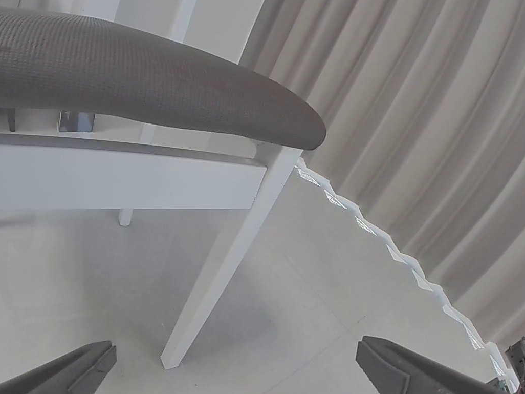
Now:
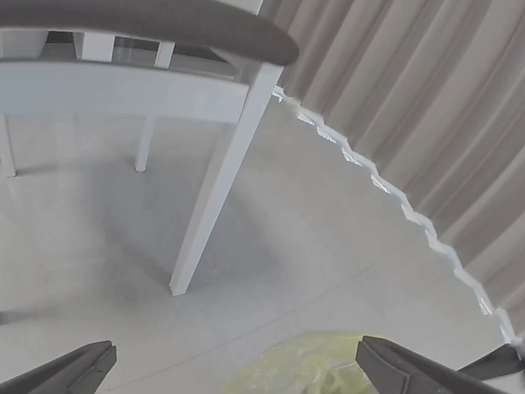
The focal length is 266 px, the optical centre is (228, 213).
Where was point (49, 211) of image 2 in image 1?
[26, 272]
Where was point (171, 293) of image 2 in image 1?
[162, 367]
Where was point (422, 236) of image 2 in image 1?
[410, 276]
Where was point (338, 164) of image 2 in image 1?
[322, 207]
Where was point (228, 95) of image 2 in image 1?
[241, 179]
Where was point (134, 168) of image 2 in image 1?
[117, 221]
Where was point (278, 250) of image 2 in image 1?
[272, 308]
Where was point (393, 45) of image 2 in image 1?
[375, 88]
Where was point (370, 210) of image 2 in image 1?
[359, 255]
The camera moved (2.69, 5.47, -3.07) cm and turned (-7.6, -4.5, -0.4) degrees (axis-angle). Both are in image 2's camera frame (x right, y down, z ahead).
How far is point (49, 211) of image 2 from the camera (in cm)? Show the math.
In image 1: (26, 272)
Lens distortion: too large to triangulate
Depth ≈ 51.6 cm
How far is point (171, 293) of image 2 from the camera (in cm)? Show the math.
In image 1: (162, 367)
Lens distortion: too large to triangulate
Depth ≈ 48.9 cm
